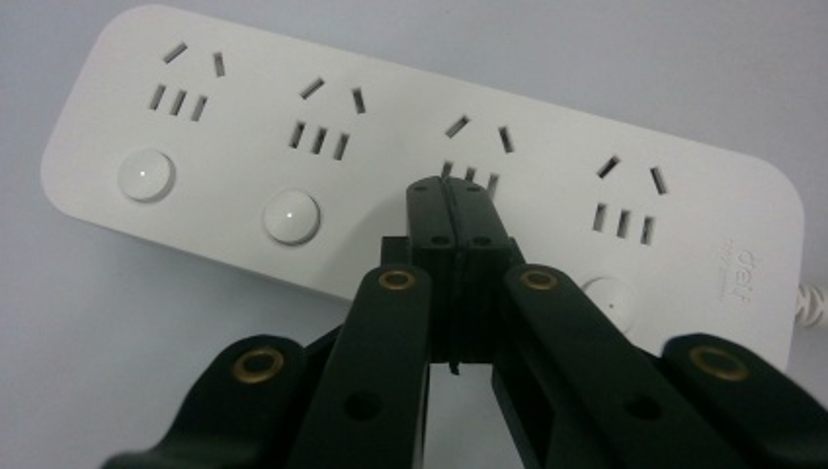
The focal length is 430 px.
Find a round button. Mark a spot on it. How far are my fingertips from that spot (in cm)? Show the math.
Where the fingertips would meet: at (432, 216), depth ≈ 10.8 cm
Round button: at (291, 210), depth ≈ 11.3 cm
Forward = object depth - fingertip depth = 11.3 - 10.8 = 0.5 cm
Right of the fingertips ≈ -3.7 cm
Down from the fingertips ≈ -0.2 cm
Total distance = √(forward² + right² + down²) = √(0.5² + (-3.7)² + (-0.2)²) = 3.7 cm
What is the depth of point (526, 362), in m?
0.069
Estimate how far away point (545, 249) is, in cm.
11.1
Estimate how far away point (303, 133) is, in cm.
11.8
